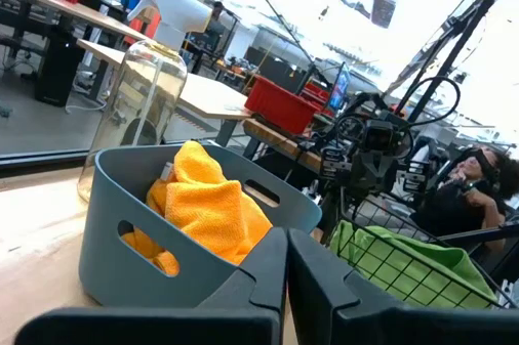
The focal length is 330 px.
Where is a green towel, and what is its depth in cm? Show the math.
Position in the image: (377, 260)
Edge pixels: (330, 247), (492, 291)
Size in the image = sqrt((492 - 330)^2 + (291 - 247)^2) = 168 px
Actual size ≈ 26.0 cm
Depth = focal length * actual size / size in the image = 330 * 26.0 / 168 = 51.1 cm
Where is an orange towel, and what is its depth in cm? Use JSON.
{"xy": [200, 201], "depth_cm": 31.0}
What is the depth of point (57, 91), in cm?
318.4
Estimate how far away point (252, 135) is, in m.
1.947
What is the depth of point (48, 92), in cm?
315.4
